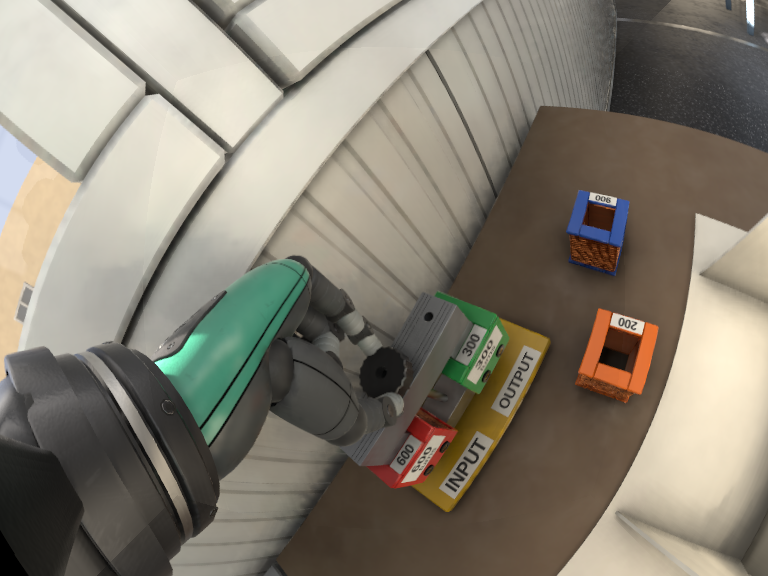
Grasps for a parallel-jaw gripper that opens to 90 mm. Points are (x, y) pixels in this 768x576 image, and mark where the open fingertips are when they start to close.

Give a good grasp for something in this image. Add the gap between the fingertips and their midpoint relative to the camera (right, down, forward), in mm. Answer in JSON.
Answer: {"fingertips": [[565, 225], [632, 243]], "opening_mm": 80, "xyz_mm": [226, -57, 265]}

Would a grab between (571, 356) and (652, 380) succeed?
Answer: Yes

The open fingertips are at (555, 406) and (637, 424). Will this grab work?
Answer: No

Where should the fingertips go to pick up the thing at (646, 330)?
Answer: [[576, 346], [653, 371]]

